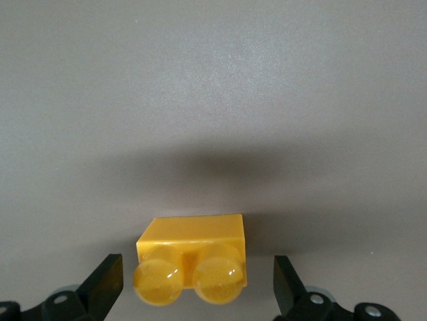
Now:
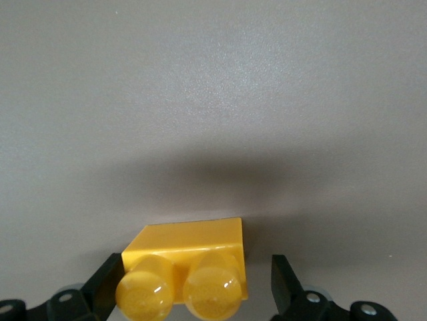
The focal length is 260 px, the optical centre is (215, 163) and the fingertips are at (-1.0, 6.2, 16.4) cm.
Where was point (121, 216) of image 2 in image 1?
[132, 209]
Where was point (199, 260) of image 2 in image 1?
[206, 251]
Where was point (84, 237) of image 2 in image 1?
[96, 227]
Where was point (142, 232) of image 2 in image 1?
[152, 224]
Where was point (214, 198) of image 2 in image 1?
[218, 195]
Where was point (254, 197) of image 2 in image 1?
[255, 193]
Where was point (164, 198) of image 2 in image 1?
[172, 193]
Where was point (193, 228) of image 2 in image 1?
[199, 222]
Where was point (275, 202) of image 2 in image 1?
[273, 199]
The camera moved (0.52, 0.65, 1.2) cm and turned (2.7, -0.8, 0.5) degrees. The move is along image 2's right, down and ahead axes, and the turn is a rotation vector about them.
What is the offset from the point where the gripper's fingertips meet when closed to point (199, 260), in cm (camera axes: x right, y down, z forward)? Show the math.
Match in image 1: (206, 251)
Lens distortion: small
Corrected for the turn = (206, 251) rotated by (-2.7, 0.8, -0.5) degrees = (210, 265)
Parallax in x = 210 − 199 = 11 px
Pixels from centre = 210 − 215 = -5 px
Depth = (focal length × move right − pixels from centre × move ahead) / parallax = (260 × 0.52 − (-5) × 1.2) / 11 = (135.2 − (-6)) / 11 = 141.2 / 11 = 12.8 cm
Right of the camera = (x − centre x) × depth / focal length = (199 − 215) × 12.8 / 260 = -0.8 cm
Down from the camera = (y − centre y) × depth / focal length = (260 − 163) × 12.8 / 260 = 4.8 cm
From the fingertips = (right, down, depth) − fingertips = (-0.8, 4.8, 12.8) − (-1.0, 6.2, 16.4) = (0.2, -1.4, -3.6) cm
Between the fingers? maybe
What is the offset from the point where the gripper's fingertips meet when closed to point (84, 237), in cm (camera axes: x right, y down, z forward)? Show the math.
Match in image 1: (96, 227)
Lens distortion: small, but the shift is too small to rely on once the turn is undone
Depth by eye ≈ 16.9 cm
Right of the camera = (x − centre x) × depth / focal length = (84 − 215) × 16.9 / 260 = -8.5 cm
Down from the camera = (y − centre y) × depth / focal length = (237 − 163) × 16.9 / 260 = 4.8 cm
From the fingertips = (right, down, depth) − fingertips = (-8.5, 4.8, 16.9) − (-1.0, 6.2, 16.4) = (-7.5, -1.4, 0.5) cm
Between the fingers? no
